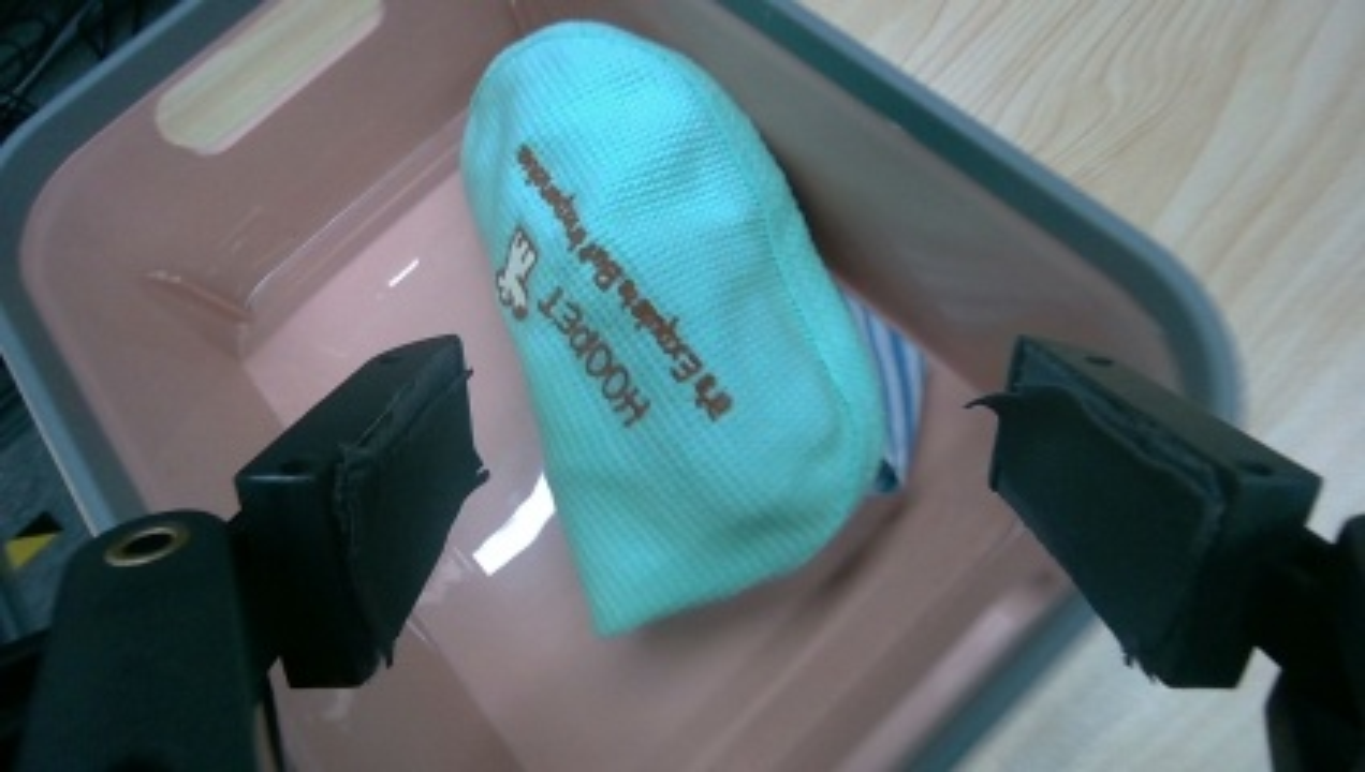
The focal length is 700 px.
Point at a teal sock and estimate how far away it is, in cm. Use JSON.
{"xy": [700, 365], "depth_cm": 17.0}
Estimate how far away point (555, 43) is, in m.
0.20
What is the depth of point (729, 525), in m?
0.17
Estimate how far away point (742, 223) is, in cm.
19.2
